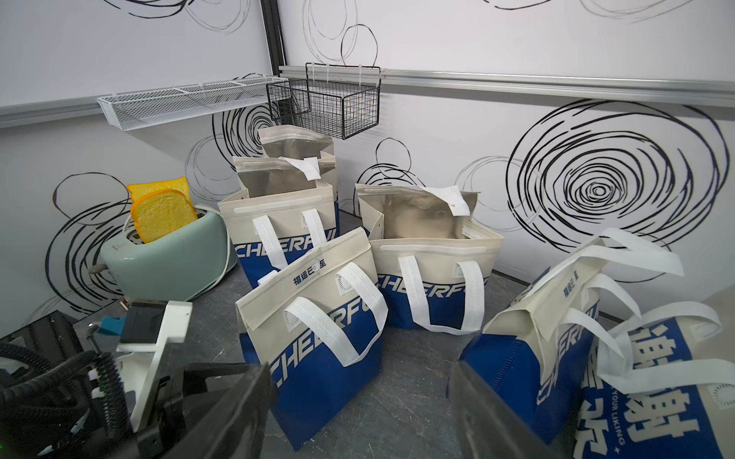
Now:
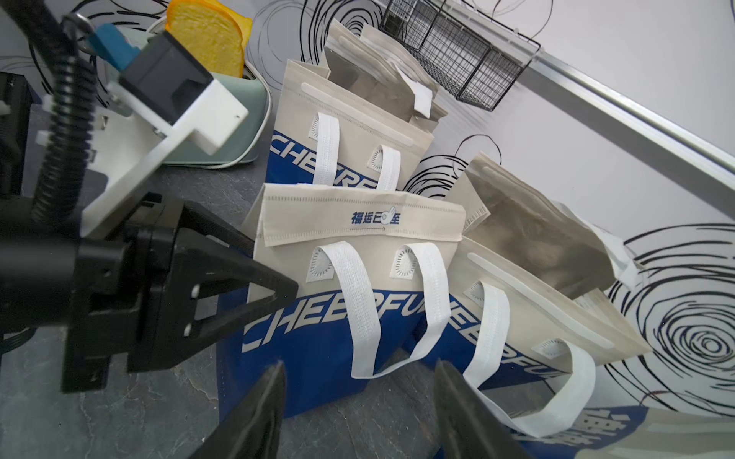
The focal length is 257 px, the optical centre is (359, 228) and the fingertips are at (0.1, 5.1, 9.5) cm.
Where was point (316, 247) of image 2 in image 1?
[283, 311]
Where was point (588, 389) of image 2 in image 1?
[480, 284]
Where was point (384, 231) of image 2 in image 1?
[319, 274]
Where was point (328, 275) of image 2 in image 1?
[299, 321]
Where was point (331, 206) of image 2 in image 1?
[278, 286]
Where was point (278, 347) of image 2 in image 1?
[297, 377]
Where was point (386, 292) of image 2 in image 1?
[344, 305]
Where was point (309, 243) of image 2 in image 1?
[278, 311]
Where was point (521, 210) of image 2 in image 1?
[405, 196]
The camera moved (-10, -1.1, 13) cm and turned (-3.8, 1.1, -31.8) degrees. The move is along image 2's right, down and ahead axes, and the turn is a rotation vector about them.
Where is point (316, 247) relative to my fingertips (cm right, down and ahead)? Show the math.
Match in image 1: (283, 311)
Lens distortion: small
With the camera's turn undone = (283, 311) rotated by (3.8, -1.1, 31.8) degrees = (251, 241)
Disparity in x = 251 − 316 = -65 px
Pixels from centre = 251 − 359 = -108 px
Depth = (focal length × move right − pixels from centre × move ahead) / disparity = (257 × (-10) − (-108) × 13) / (-65) = (-2570 − (-1404)) / (-65) = -1166 / (-65) = 17.9 cm
Right of the camera = (x − centre x) × depth / focal length = (316 − 359) × 17.9 / 257 = -3.0 cm
Down from the camera = (y − centre y) × depth / focal length = (247 − 228) × 17.9 / 257 = 1.3 cm
From the fingertips = (right, down, depth) − fingertips = (-3.0, 1.3, 17.9) − (0.1, 5.1, 9.5) = (-3.1, -3.8, 8.4) cm
Between the fingers? no
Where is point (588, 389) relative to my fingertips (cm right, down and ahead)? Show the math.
Match in image 1: (480, 284)
Lens distortion: small
With the camera's turn undone = (480, 284) rotated by (3.8, -1.1, 31.8) degrees = (430, 319)
Disparity in x = 430 − 588 = -158 px
Pixels from centre = 430 − 359 = 71 px
Depth = (focal length × move right − pixels from centre × move ahead) / disparity = (257 × (-10) − 71 × 13) / (-158) = (-2570 − 923) / (-158) = -3493 / (-158) = 22.1 cm
Right of the camera ≈ 19.8 cm
Down from the camera ≈ 12.9 cm
From the fingertips = (right, down, depth) − fingertips = (19.8, 12.9, 22.1) − (0.1, 5.1, 9.5) = (19.7, 7.8, 12.6) cm
Between the fingers? no
